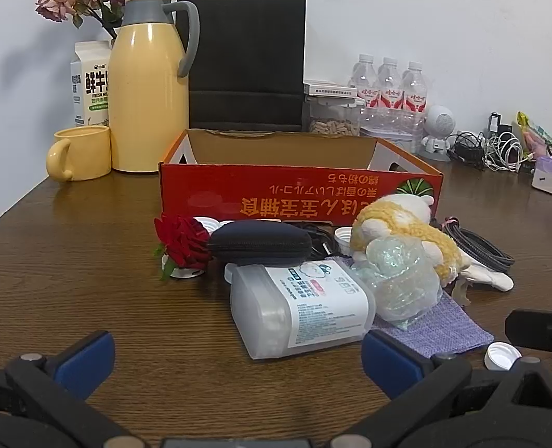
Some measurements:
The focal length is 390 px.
Looking at the spot at pixel (250, 343) and the spot at pixel (157, 145), what sits nearer the lens is the spot at pixel (250, 343).
From the viewpoint of this photo, the spot at pixel (540, 147) is 35 inches away.
The z-distance from the camera to the spot at pixel (44, 172) is 32 inches.
